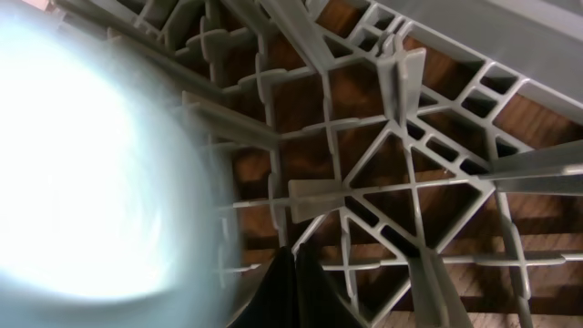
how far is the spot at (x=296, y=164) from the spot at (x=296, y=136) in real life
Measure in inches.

0.7 inches

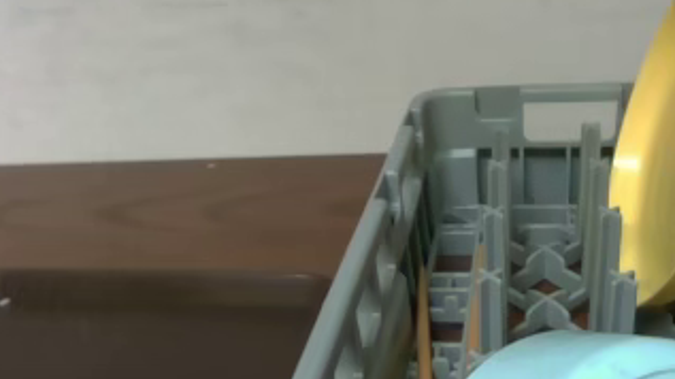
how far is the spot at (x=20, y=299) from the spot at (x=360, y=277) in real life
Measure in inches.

11.8 inches

